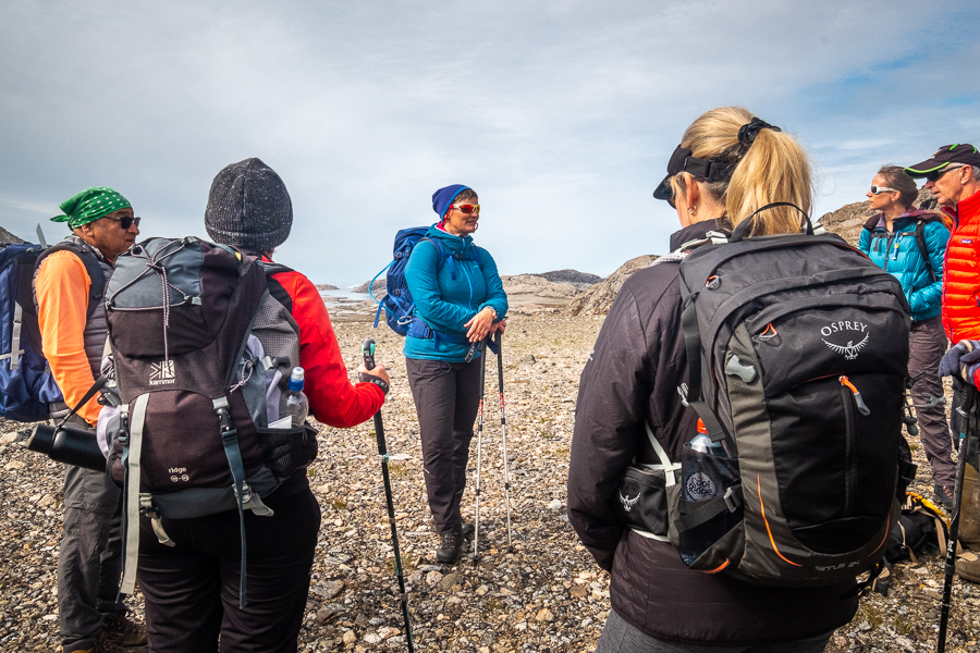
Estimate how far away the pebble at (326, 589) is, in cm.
502.1
